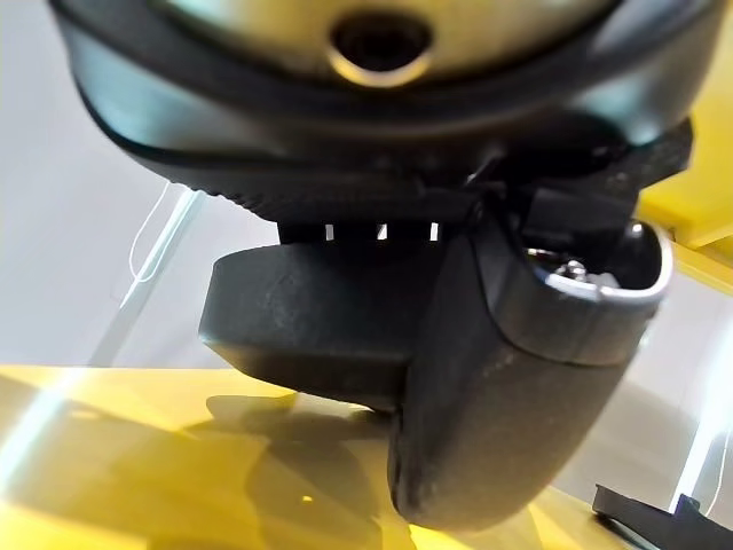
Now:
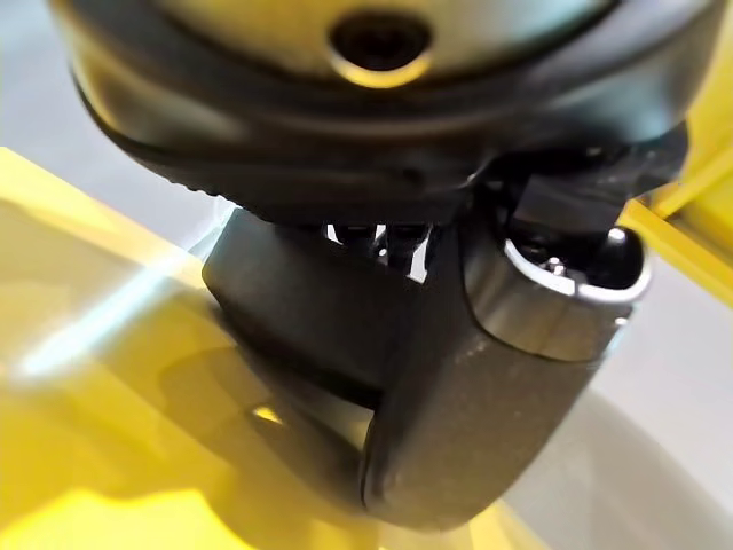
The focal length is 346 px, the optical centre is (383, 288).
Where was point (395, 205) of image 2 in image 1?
on the gripper
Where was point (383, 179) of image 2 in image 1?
on the gripper
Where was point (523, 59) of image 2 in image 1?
on the gripper
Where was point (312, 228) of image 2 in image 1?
on the gripper
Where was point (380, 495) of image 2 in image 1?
on the gripper
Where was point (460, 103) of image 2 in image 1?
on the gripper
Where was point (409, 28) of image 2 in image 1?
on the gripper
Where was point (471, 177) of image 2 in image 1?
on the gripper
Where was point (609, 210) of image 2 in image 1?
on the gripper
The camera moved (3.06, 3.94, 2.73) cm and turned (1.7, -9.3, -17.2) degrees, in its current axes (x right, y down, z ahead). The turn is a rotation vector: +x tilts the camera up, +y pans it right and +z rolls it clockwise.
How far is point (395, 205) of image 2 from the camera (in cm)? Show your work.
In image 1: it moves with the camera, so can't triangulate
Depth ≈ 6.6 cm
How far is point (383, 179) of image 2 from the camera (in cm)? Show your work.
In image 1: it moves with the camera, so can't triangulate
Depth ≈ 5.7 cm
